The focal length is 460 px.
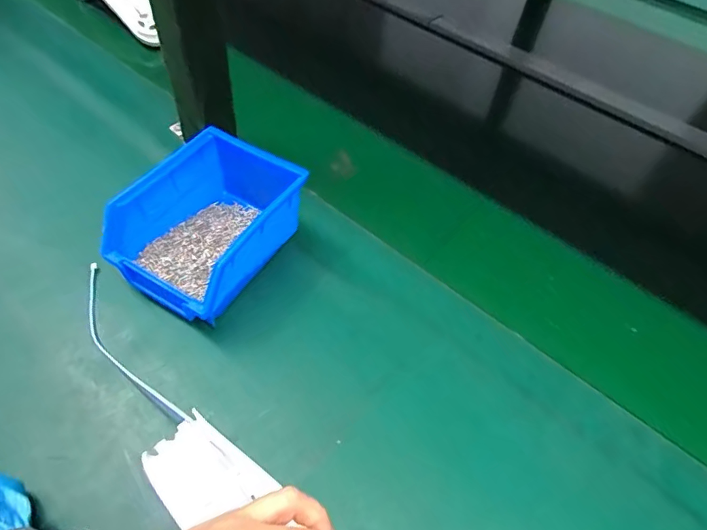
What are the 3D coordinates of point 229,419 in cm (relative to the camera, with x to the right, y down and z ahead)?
(-9.0, 11.2, 33.3)

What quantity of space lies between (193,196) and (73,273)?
11.8cm

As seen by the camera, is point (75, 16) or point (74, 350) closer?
point (74, 350)

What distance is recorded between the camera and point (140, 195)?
0.366 meters

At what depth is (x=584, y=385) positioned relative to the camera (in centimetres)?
37.1

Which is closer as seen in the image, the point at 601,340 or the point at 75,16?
the point at 601,340

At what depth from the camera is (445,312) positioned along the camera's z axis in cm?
38.7

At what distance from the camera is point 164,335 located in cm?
36.8

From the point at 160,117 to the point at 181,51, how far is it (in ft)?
0.375

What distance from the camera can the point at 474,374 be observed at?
36.1 cm

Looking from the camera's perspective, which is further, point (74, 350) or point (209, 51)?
point (209, 51)

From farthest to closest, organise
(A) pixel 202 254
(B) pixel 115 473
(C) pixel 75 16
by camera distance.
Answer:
1. (C) pixel 75 16
2. (A) pixel 202 254
3. (B) pixel 115 473

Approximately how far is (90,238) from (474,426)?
14.05 inches

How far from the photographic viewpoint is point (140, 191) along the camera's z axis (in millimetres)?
364

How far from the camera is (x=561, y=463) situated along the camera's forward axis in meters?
0.328

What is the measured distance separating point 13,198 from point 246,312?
25.7 cm

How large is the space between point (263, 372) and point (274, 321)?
4.4cm

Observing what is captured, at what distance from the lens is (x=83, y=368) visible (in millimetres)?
342

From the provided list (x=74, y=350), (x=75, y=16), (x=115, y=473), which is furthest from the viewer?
(x=75, y=16)

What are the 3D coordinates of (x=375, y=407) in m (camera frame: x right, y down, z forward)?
(0.016, 0.106, 0.342)

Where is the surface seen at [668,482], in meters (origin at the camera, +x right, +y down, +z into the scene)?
(0.216, 0.150, 0.316)

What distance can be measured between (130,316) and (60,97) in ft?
1.009

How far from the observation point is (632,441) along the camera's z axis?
1.115 feet
